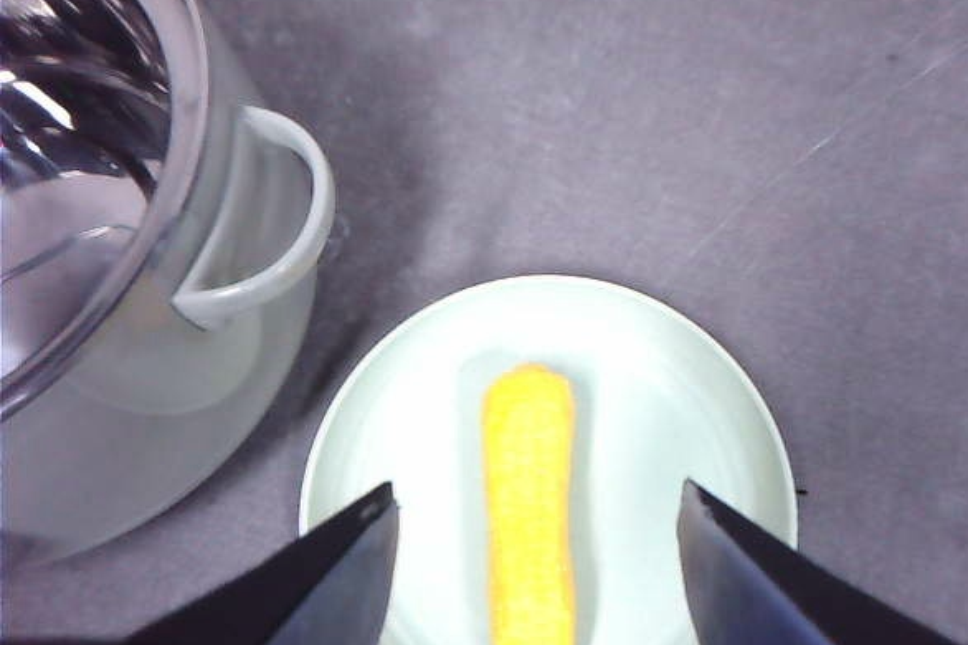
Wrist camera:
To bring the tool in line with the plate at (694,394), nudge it right.
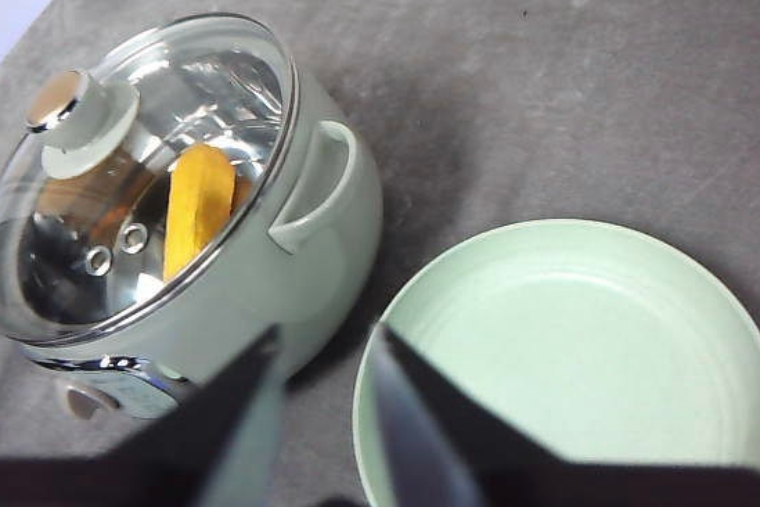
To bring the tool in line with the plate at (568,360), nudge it right.
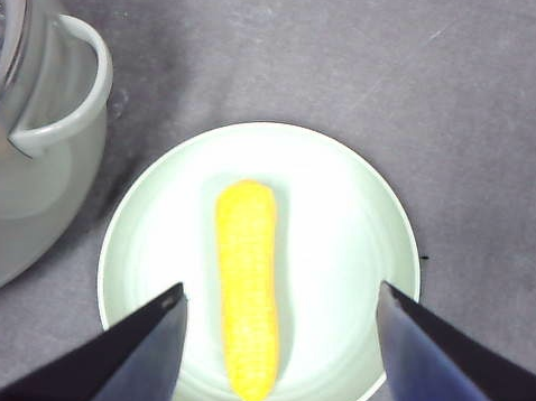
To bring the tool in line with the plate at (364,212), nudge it right.
